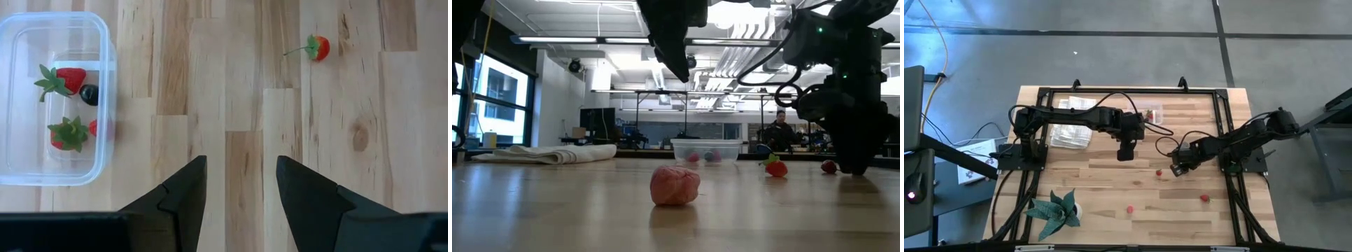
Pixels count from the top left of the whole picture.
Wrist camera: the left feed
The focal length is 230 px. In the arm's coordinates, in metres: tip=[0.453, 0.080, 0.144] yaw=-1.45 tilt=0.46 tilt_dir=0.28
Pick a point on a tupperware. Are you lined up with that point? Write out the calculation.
Tupperware: at (28, 161)
Spot straight below the gripper: (245, 158)
Error right in the image: about -0.261 m
Error up in the image: about -0.005 m
Image right, in the arm's axes = (cos(yaw), sin(yaw)) = (cos(-1.45), sin(-1.45)) = (0.121, -0.993)
Image up, in the arm's axes = (-sin(yaw), cos(yaw)) = (0.993, 0.121)
Move = error right * image right + error up * image up = -0.261 * (0.121, -0.993) + (-0.005) * (0.993, 0.121) = (-0.037, 0.259) m
Goal = tip + move = (0.453, 0.080) + (-0.037, 0.259) = (0.416, 0.339) m
Length of the move = sqrt((-0.037)^2 + 0.259^2) = 0.262 m
Lined up (within 0.02 m)? 0.262 >= 0.02, so no
